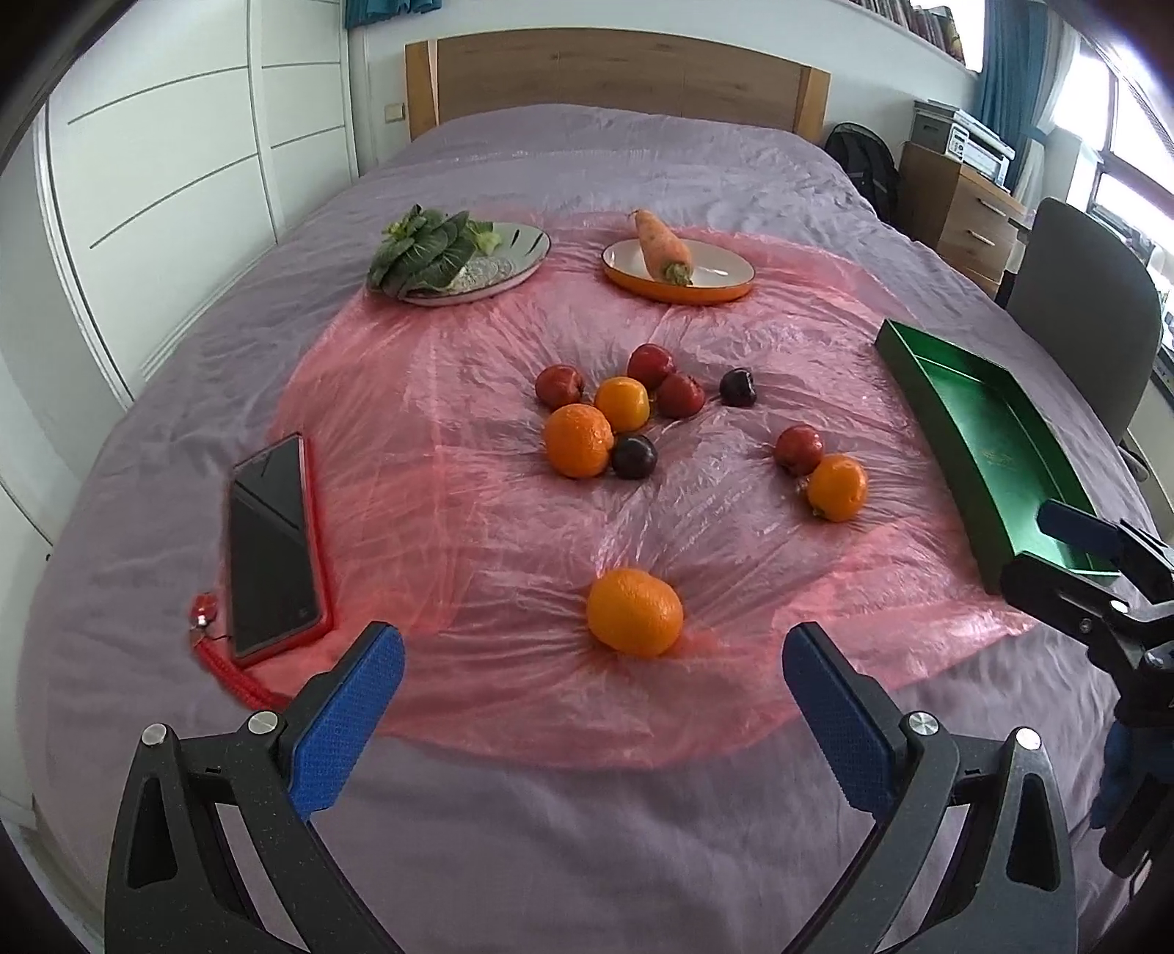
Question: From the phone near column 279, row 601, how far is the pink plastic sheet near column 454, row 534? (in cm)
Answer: 11.3 centimeters

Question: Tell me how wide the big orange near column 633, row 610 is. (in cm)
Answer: 4.5 centimeters

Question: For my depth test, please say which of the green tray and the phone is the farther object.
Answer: The green tray

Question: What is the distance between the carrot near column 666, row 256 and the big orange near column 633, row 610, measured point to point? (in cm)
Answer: 36.1 centimeters

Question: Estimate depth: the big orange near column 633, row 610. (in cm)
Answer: 18.9 centimeters

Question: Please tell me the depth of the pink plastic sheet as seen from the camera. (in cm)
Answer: 22.9 centimeters

